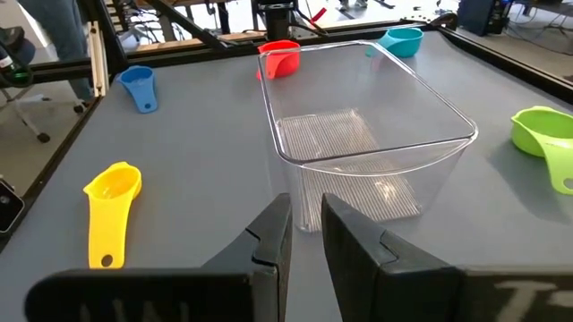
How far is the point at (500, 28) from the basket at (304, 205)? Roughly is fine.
around 408 cm

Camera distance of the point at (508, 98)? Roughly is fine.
around 45 cm

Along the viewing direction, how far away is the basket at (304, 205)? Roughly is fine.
around 26 cm

